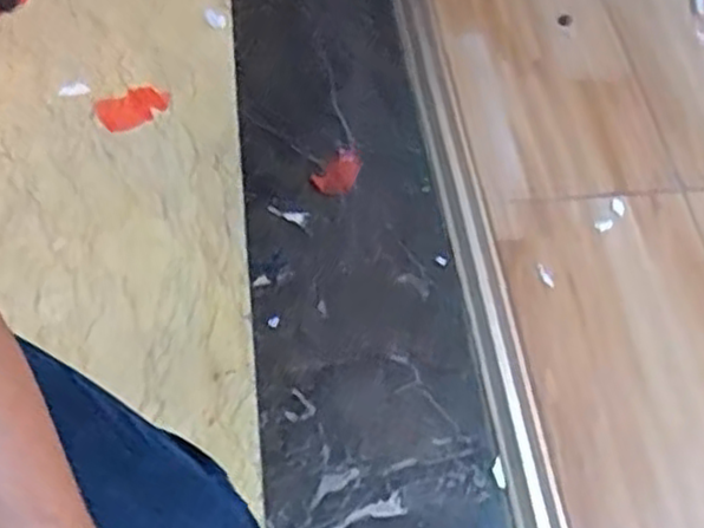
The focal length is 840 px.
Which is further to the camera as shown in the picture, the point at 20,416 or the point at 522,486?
the point at 522,486

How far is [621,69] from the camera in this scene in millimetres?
895

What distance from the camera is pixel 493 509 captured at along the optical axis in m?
0.672

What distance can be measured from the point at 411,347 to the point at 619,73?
39.0 centimetres

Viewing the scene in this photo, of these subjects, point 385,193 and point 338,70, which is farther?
point 338,70

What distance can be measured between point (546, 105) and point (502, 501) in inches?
16.65

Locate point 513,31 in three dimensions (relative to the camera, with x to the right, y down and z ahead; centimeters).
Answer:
(18.1, -26.1, 94.4)

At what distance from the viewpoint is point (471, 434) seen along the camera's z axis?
69.8 centimetres

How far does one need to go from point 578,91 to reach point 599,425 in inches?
14.37

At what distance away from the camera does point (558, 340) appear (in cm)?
75.4

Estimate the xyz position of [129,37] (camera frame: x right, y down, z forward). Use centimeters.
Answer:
(-24.6, -25.1, 91.9)

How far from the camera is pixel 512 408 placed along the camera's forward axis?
2.345 ft

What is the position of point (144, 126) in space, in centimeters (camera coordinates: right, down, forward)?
(-21.3, -14.1, 85.5)

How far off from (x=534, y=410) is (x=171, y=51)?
1.765ft

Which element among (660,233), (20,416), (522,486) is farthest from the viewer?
(660,233)

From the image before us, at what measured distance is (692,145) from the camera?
0.857 metres

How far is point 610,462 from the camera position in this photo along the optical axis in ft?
2.269

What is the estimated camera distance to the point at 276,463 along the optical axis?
68.5cm

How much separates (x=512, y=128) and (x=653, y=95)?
0.155 m

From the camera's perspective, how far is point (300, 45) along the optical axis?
928mm

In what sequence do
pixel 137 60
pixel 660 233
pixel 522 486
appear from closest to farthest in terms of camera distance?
pixel 522 486 < pixel 660 233 < pixel 137 60

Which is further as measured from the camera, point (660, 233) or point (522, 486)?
point (660, 233)

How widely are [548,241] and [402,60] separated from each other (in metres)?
0.270
